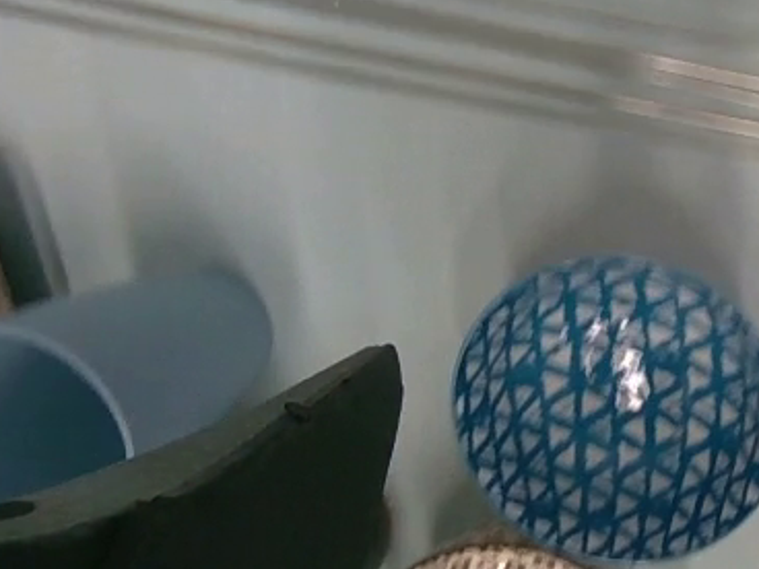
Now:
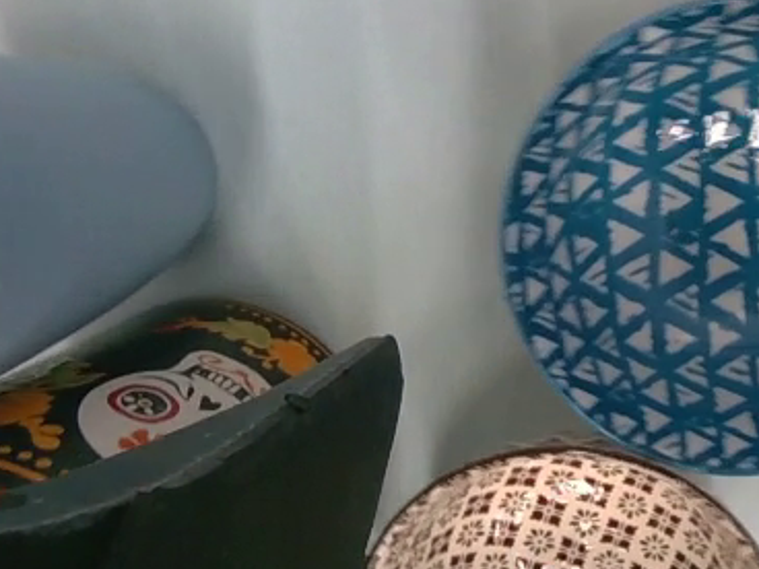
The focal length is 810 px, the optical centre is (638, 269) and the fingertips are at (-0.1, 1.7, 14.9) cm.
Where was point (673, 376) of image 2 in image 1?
[587, 486]
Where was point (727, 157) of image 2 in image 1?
[627, 327]
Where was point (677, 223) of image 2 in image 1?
[594, 372]
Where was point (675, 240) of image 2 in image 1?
[594, 382]
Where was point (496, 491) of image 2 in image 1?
[472, 556]
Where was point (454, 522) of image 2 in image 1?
out of view
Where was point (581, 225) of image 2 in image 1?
[520, 379]
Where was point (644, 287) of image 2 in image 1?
[571, 418]
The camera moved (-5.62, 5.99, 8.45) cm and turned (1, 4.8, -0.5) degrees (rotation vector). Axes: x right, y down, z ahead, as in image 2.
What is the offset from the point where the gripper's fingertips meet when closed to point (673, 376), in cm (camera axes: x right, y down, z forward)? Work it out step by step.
Match in image 1: (587, 486)
Lens distortion: small
With the camera's turn undone = (587, 486) rotated by (-1, -4.8, 0.5) degrees = (516, 502)
Disparity in x = 516 - 673 = -157 px
Pixels from centre = 516 - 638 = -122 px
Depth = (focal length * move right - pixels from centre * move ahead) / disparity = (810 * (-5.62) - (-122) * 8.45) / (-157) = (-4552.2 - (-1030.9)) / (-157) = -3521.3 / (-157) = 22.4 cm
Right of the camera = (x - centre x) * depth / focal length = (673 - 638) * 22.4 / 810 = 1.0 cm
Down from the camera = (y - centre y) * depth / focal length = (376 - 269) * 22.4 / 810 = 3.0 cm
From the fingertips = (right, down, depth) - fingertips = (1.0, 3.0, 22.4) - (-0.1, 1.7, 14.9) = (1.1, 1.3, 7.5) cm
Between the fingers? no
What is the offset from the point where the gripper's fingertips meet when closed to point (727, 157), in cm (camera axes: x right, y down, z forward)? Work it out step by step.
Match in image 1: (627, 327)
Lens distortion: small
With the camera's turn undone = (627, 327) rotated by (-1, -4.8, 0.5) degrees = (558, 341)
Disparity in y = 341 - 157 = 184 px
Pixels from centre = 341 - 269 = 72 px
Depth = (focal length * move down - pixels from centre * move ahead) / disparity = (810 * 5.99 - 72 * 8.45) / 184 = (4851.9 - 608.4) / 184 = 4243.5 / 184 = 23.1 cm
Right of the camera = (x - centre x) * depth / focal length = (727 - 638) * 23.1 / 810 = 2.5 cm
Down from the camera = (y - centre y) * depth / focal length = (157 - 269) * 23.1 / 810 = -3.2 cm
From the fingertips = (right, down, depth) - fingertips = (2.5, -3.2, 23.1) - (-0.1, 1.7, 14.9) = (2.6, -4.9, 8.2) cm
Between the fingers? no
